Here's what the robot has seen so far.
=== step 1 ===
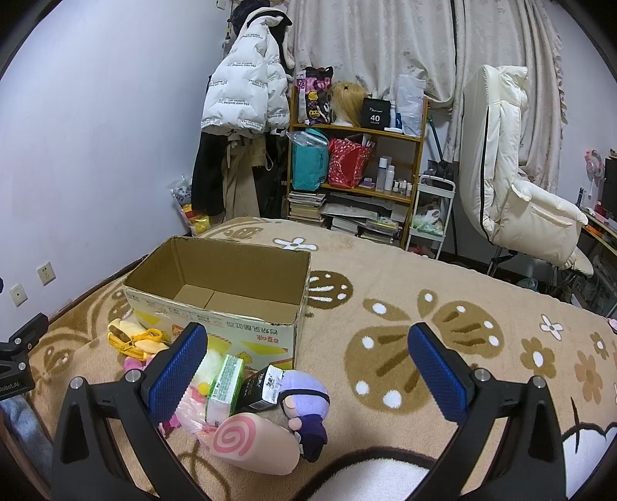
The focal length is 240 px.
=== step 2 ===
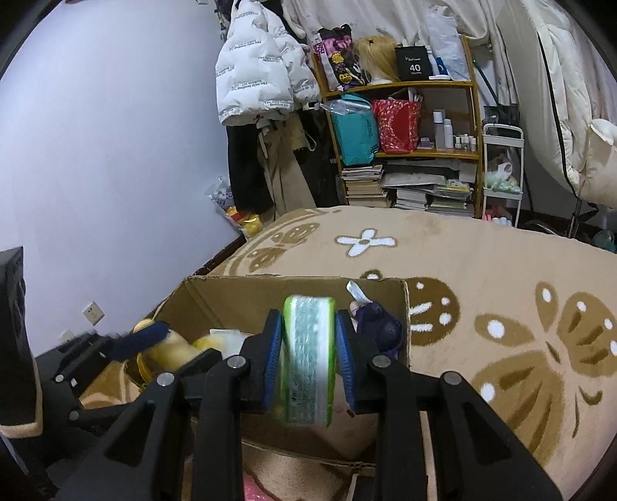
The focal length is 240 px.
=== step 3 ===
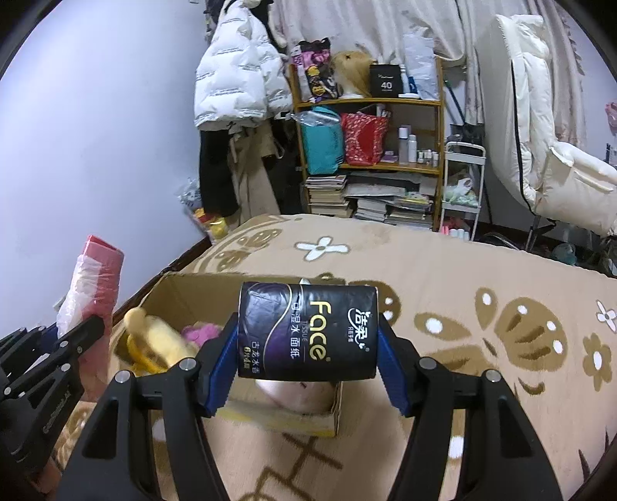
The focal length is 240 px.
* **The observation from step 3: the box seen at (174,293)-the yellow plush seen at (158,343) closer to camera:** The yellow plush
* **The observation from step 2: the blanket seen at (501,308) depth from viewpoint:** 9.2 inches
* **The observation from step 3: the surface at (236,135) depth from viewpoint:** 38.9 inches
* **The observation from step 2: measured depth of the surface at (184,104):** 36.4 inches
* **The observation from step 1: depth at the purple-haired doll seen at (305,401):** 8.2 inches
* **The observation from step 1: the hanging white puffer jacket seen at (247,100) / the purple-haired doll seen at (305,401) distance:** 42.4 inches
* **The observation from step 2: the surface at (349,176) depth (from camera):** 42.8 inches
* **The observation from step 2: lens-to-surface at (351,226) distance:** 19.3 inches
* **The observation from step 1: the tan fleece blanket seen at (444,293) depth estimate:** 18.0 inches
